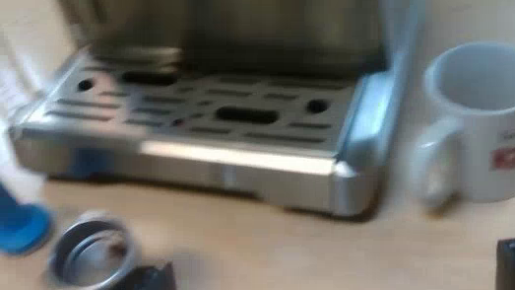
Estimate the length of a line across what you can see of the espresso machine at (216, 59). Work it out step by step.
Real size ≈ 32.7 cm
Edge pixels: (72, 54), (411, 66)
Size in the image = √((411 − 72)² + (66 − 54)²) = 339 px
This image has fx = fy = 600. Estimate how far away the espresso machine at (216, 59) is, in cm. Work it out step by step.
Distance = focal length × real size / size in the image = 600 × 32.7 / 339 = 57.9 cm
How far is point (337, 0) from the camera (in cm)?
47.8
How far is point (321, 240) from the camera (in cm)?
46.4
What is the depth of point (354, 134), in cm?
46.0
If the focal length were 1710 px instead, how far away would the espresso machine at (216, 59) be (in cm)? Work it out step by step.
Distance = focal length × real size / size in the image = 1710 × 32.7 / 339 = 164.9 cm
